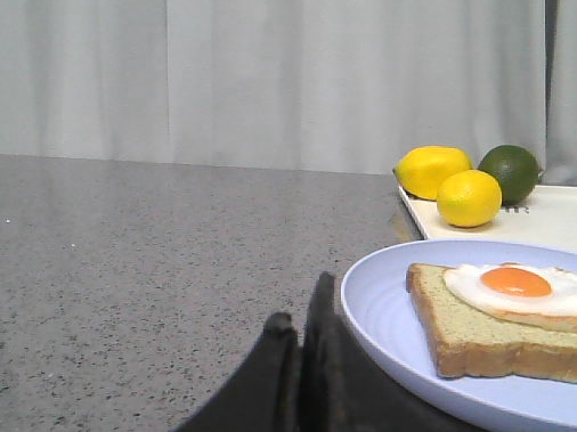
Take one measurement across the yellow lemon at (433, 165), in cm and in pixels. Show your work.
Real size ≈ 7.3 cm
Edges: (404, 190), (454, 148)
Size in pixels = √((454 - 404)² + (190 - 148)²) = 65 px
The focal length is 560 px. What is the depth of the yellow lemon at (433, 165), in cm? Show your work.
Distance = focal length · real size / size in pixels = 560 · 7.3 / 65 = 62.9 cm
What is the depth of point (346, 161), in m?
0.793
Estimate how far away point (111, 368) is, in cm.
30.1
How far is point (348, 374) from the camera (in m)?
0.091
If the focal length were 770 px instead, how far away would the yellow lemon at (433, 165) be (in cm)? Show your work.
Distance = focal length · real size / size in pixels = 770 · 7.3 / 65 = 86.5 cm
